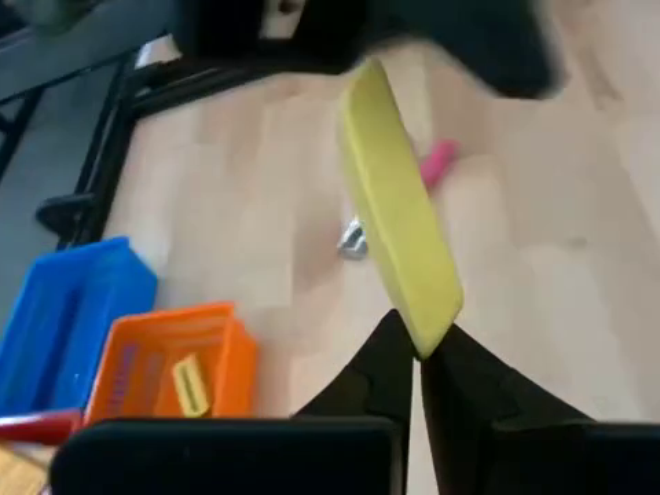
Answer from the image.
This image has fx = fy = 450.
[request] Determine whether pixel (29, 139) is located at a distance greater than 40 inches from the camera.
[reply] Yes.
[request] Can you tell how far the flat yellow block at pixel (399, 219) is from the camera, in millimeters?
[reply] 86 millimeters.
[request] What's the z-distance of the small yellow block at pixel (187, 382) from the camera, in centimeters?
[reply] 37.2 centimeters.
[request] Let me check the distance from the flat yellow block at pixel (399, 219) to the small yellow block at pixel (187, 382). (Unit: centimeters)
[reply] 33.5 centimeters.
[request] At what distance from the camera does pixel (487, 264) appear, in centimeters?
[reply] 33.3 centimeters.
